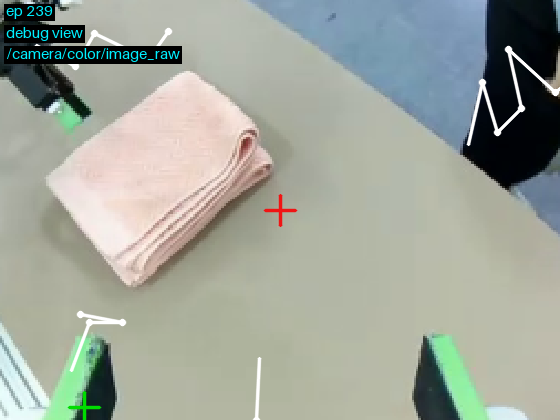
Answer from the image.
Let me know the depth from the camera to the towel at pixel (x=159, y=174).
About 66.7 cm

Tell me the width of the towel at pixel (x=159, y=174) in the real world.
About 24.1 cm

